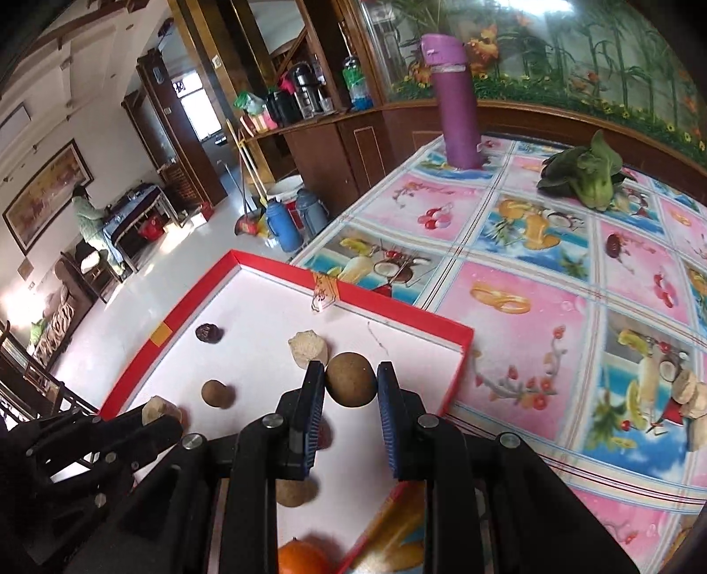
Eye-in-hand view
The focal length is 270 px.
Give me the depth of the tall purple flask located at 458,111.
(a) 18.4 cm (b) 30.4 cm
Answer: b
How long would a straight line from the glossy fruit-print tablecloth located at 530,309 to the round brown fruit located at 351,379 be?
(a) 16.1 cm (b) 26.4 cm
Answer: a
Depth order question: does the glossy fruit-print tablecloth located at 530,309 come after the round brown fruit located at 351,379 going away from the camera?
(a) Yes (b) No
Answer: a
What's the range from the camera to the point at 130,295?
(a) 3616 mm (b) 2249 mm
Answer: b
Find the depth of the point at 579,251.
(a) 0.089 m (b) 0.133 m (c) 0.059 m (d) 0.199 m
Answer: d
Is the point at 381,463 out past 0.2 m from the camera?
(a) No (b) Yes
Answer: a
